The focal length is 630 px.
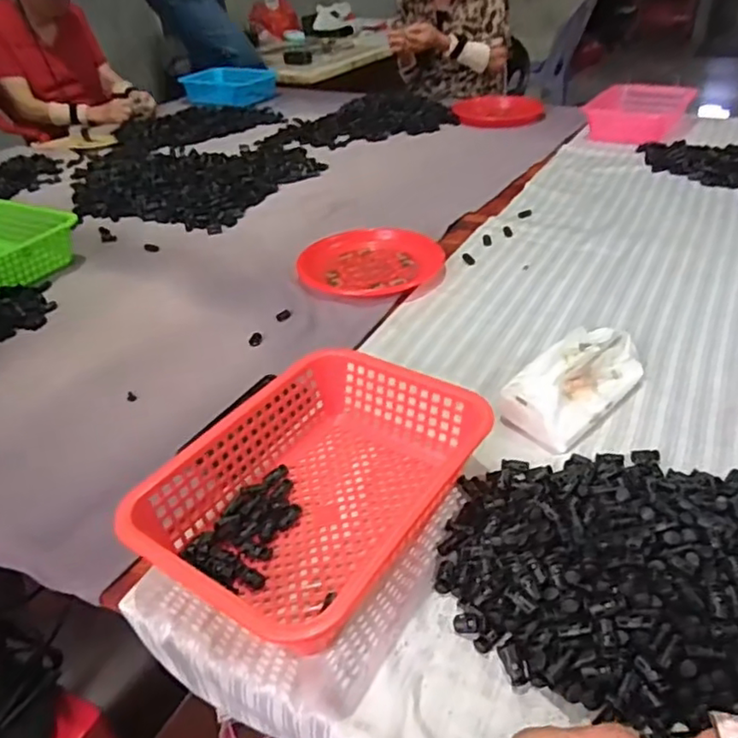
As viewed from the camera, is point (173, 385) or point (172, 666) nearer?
point (172, 666)

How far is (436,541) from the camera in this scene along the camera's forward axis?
0.555 m

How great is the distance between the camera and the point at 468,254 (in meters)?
0.985

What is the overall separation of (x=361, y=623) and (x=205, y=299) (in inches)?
22.42

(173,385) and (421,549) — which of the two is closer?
(421,549)

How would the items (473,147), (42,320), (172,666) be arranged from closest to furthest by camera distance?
(172,666), (42,320), (473,147)

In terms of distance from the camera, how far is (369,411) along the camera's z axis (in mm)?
671

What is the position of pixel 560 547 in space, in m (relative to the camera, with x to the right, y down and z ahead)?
(0.154, 0.144, 0.503)

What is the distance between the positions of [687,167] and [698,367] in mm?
649

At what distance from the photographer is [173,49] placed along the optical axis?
2488mm

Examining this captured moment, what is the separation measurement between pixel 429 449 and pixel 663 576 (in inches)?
9.66

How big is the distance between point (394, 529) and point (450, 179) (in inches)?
37.42

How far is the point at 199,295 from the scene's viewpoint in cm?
93.0

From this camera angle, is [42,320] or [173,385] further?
[42,320]

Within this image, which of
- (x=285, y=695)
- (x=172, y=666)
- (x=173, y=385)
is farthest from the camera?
(x=173, y=385)

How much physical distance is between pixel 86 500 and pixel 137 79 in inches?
92.55

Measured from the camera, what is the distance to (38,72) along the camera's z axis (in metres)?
1.766

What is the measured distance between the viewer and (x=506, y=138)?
4.811 feet

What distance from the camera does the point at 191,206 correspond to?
117.1cm

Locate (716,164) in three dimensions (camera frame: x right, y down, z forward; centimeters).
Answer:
(65.8, -38.7, 118.6)

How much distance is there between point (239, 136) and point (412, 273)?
0.887m

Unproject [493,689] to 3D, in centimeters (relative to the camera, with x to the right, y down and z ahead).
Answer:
(9.1, 23.4, 45.6)

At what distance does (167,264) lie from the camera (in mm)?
1026
